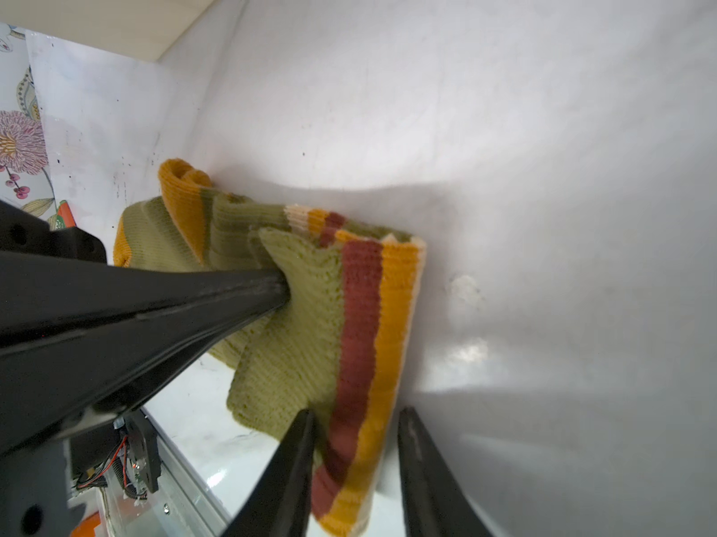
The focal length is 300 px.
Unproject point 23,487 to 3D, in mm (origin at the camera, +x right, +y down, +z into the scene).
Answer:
(-87, 53, 79)

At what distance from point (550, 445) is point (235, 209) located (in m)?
0.12

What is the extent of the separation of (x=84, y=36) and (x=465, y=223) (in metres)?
0.20

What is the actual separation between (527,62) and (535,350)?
0.194 feet

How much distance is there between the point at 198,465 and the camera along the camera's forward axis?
0.24m

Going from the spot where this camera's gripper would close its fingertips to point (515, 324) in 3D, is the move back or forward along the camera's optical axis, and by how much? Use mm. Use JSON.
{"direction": "back", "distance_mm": 23}

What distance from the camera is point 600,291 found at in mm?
62

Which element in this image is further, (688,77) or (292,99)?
(292,99)

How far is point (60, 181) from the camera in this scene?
1.372 feet

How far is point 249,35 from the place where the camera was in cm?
11.2

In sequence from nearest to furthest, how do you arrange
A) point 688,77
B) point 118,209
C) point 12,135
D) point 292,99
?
point 688,77 → point 292,99 → point 118,209 → point 12,135

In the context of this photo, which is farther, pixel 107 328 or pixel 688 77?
pixel 107 328

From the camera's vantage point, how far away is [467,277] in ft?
0.26

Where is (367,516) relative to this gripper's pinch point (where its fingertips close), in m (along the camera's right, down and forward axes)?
(0.005, 0.027, 0.003)

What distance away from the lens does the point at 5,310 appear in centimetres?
6.6

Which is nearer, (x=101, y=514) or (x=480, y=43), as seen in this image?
(x=480, y=43)

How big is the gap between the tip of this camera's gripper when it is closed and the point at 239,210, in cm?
8.0

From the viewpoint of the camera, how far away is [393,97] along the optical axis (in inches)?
3.11

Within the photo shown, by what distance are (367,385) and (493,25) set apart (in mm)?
85

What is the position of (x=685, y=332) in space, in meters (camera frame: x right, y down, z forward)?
(0.059, 0.011, 0.056)

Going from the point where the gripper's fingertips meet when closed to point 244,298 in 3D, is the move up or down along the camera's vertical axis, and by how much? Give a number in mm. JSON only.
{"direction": "up", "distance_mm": 38}

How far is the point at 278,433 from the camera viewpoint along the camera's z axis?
11.2cm

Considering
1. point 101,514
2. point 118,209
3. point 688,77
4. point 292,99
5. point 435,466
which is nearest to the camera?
point 688,77

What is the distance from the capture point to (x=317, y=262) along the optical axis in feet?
0.28

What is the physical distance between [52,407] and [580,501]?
0.12 metres

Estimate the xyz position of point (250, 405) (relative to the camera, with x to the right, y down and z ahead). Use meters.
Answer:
(-0.042, 0.049, 0.118)
